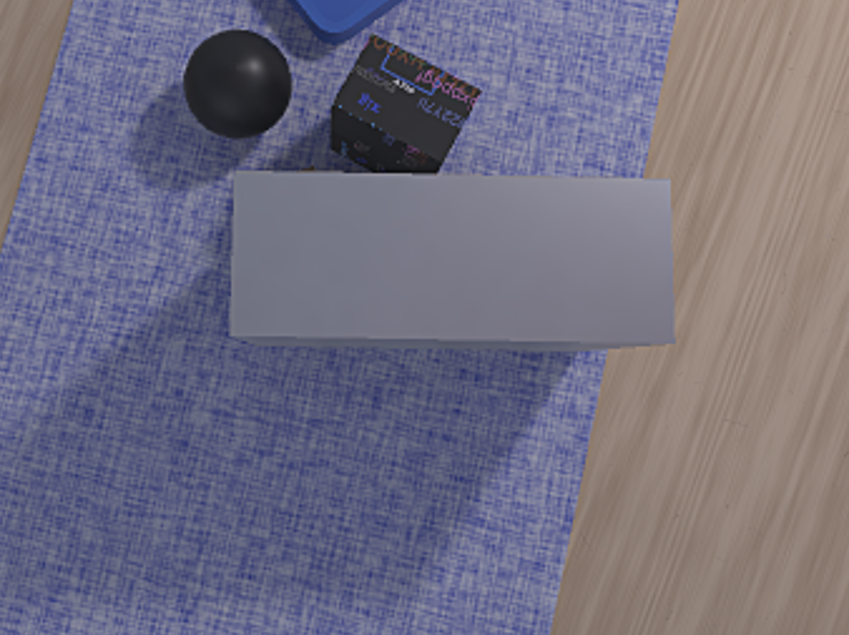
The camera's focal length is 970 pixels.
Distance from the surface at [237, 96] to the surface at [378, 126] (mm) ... 90mm
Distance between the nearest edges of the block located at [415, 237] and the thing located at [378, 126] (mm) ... 18mm
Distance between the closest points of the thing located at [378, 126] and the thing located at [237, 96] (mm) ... 31mm
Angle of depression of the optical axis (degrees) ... 83°
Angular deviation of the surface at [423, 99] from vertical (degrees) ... 90°
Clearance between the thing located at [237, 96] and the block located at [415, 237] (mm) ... 48mm
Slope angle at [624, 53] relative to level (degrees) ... 0°
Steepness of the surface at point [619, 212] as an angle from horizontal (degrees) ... 0°
